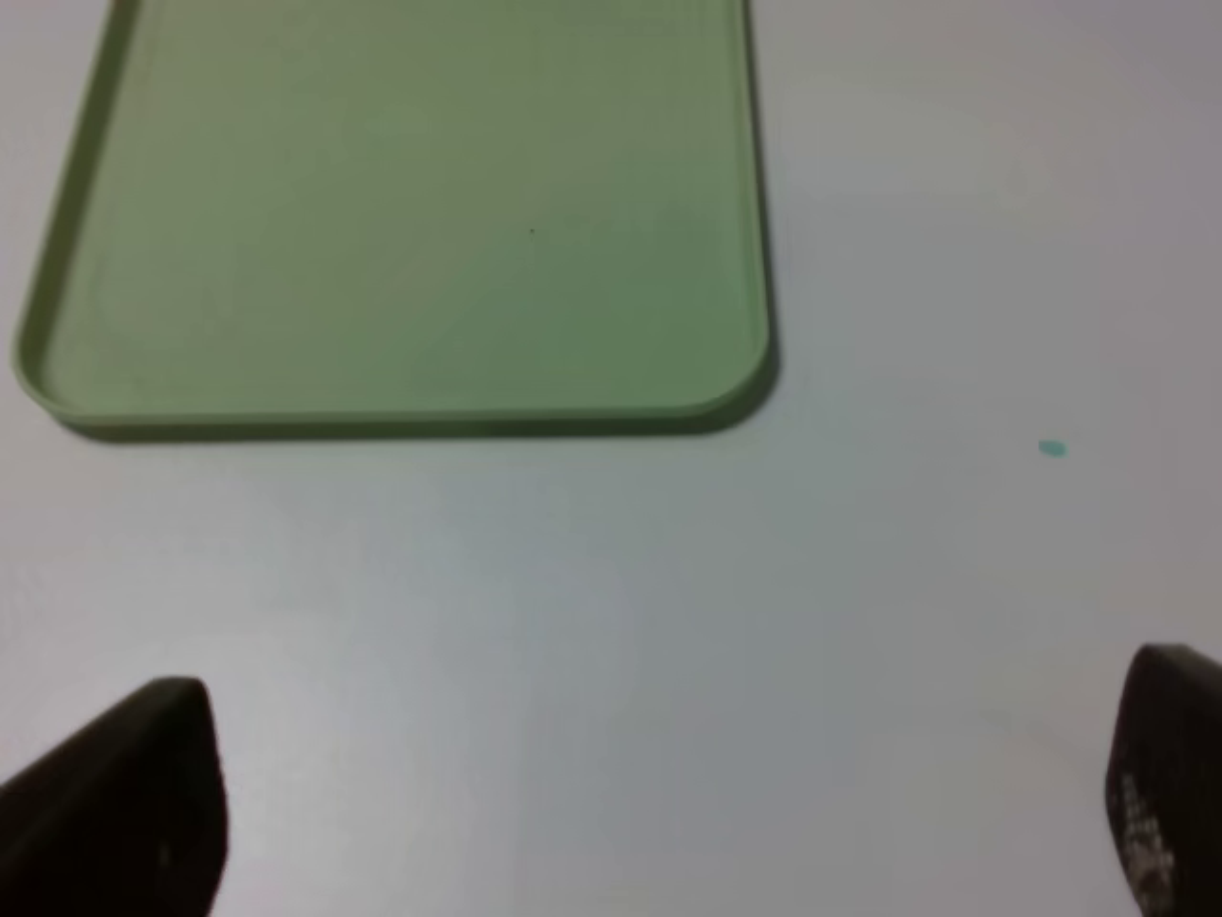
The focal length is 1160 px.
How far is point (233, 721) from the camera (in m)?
0.355
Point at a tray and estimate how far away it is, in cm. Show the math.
Location: (346, 218)
Edges: (52, 218), (760, 218)
Size in the image = 760 − 52 = 708 px
True size ≈ 26.6 cm
Depth = focal length × true size / size in the image = 1160 × 26.6 / 708 = 43.6 cm
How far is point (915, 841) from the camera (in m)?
0.335
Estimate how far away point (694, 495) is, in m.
0.390
